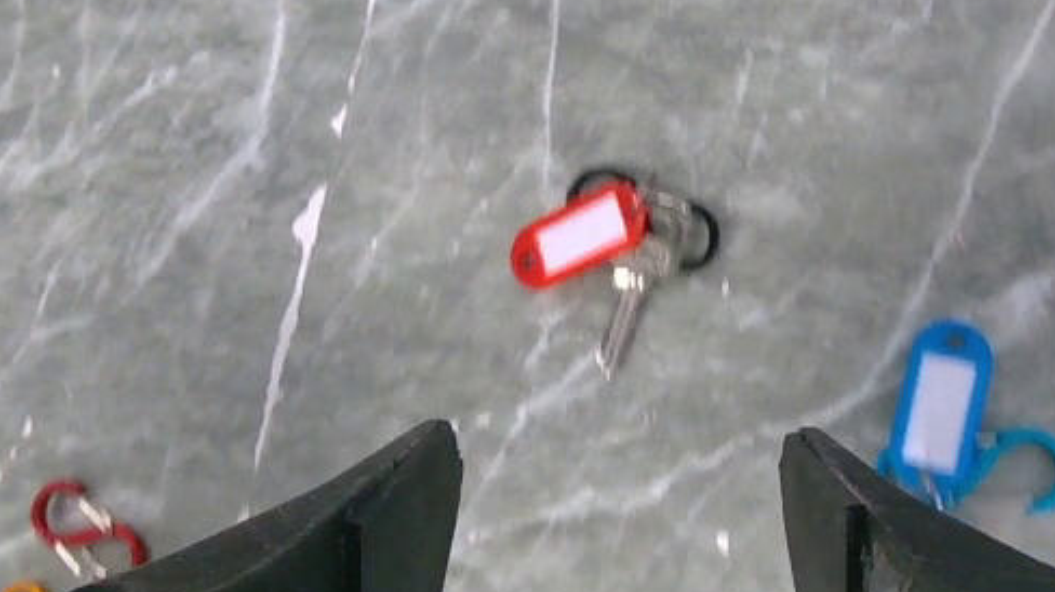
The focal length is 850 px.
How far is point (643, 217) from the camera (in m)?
0.253
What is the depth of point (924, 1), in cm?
25.5
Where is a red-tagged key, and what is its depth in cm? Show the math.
Pixel: (604, 225)
Opposite edges: (564, 209), (593, 267)
Apparent size = √((593 − 564)² + (267 − 209)²) = 65 px
Physical size ≈ 2.0 cm
Distance from the camera = focal length × physical size / apparent size = 850 × 2.0 / 65 = 26.2 cm
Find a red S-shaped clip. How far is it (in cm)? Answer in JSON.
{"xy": [76, 545], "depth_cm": 30.1}
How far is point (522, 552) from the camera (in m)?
0.262
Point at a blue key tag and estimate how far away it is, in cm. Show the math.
Pixel: (930, 452)
Opposite edges: (901, 400), (980, 422)
Apparent size = √((980 − 901)² + (422 − 400)²) = 82 px
Physical size ≈ 2.1 cm
Distance from the camera = focal length × physical size / apparent size = 850 × 2.1 / 82 = 21.8 cm
